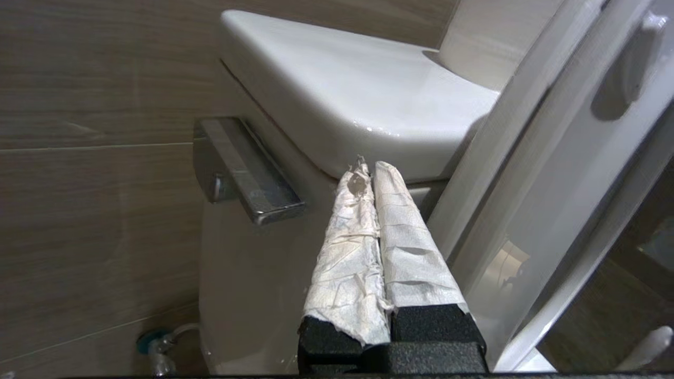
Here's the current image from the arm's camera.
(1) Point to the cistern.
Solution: x=358, y=83
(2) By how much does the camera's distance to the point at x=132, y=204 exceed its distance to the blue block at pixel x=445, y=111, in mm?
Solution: There isn't a blue block in this view.
